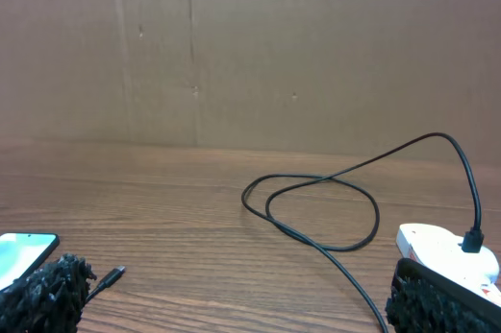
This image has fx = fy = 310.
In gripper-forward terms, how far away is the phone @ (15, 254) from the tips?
20.2 centimetres
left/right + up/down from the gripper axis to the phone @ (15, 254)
26.0 centimetres to the left, 17.5 centimetres down
